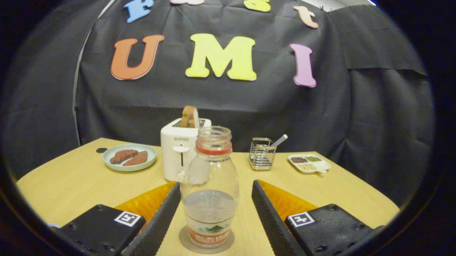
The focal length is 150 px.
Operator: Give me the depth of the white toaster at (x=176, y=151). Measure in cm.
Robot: around 32.9 centimetres
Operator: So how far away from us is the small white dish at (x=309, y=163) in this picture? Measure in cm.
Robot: around 48.1 centimetres
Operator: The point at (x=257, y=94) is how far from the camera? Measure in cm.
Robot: around 69.5 centimetres
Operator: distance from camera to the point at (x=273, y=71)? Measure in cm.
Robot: around 69.1 centimetres
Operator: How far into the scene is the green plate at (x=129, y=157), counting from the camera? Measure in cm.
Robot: around 43.7 centimetres
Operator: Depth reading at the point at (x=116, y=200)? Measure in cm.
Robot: around 23.6 centimetres
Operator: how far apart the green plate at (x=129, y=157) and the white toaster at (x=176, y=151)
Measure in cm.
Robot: around 25.7 centimetres
